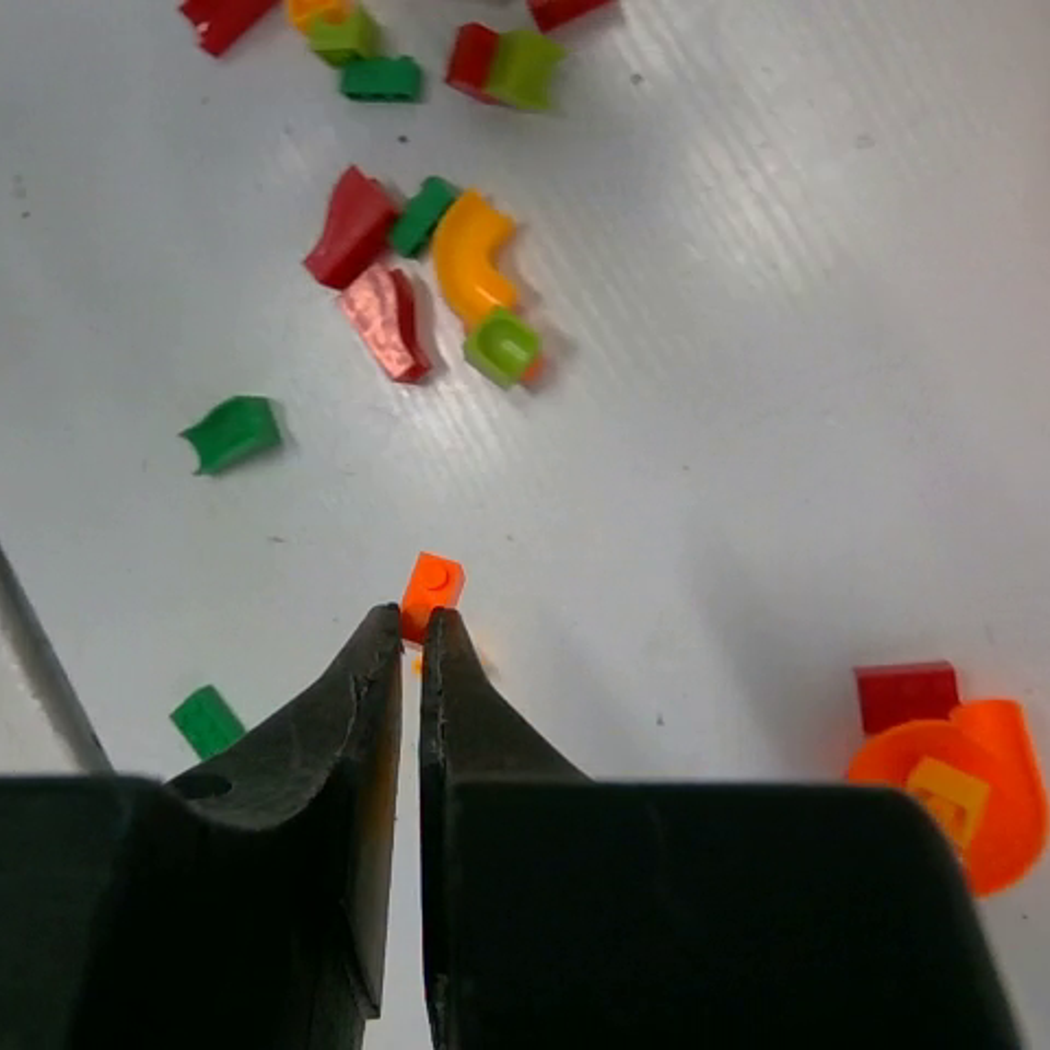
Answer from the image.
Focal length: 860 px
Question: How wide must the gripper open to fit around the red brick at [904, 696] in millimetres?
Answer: 14

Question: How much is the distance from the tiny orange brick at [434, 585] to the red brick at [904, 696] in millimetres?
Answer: 147

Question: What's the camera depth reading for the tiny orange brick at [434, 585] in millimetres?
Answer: 150

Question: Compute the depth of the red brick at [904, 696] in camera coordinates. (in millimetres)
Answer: 223

